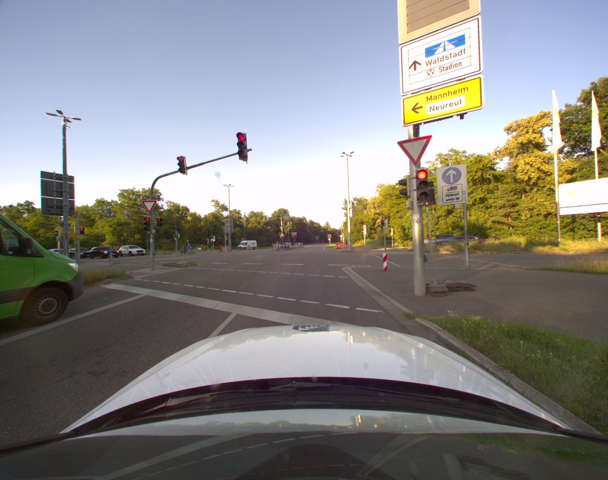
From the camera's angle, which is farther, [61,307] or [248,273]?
[248,273]

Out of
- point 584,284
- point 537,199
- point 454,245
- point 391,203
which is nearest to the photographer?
point 584,284

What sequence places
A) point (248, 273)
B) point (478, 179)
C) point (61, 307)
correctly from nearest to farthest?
point (61, 307), point (248, 273), point (478, 179)

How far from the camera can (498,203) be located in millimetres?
36070

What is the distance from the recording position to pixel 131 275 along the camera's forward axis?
34.3 ft

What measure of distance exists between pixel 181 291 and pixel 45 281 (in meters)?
3.07

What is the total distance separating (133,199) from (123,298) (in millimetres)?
76815

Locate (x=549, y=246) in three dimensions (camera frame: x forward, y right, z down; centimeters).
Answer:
(1487, 1581, 52)

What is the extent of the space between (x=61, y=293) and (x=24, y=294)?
2.12 feet

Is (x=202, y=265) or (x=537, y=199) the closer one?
(x=202, y=265)

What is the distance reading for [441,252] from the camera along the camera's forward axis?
17756mm

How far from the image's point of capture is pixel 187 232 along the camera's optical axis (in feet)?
225

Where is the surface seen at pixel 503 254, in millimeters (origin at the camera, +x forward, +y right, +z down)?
(14774, 12663, 1029)

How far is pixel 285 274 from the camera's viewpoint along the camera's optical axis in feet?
32.6

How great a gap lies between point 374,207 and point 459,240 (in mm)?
50424

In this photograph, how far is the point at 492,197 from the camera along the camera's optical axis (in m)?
42.7

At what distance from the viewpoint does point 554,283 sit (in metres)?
6.27

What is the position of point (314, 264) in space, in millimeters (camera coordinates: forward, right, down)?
(13649, 405, 1514)

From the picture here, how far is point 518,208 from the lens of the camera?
33383mm

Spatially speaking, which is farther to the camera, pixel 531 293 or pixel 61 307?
pixel 531 293

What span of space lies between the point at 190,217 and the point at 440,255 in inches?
2763

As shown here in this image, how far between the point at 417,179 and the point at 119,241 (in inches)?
3169

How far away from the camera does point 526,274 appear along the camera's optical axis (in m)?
7.95
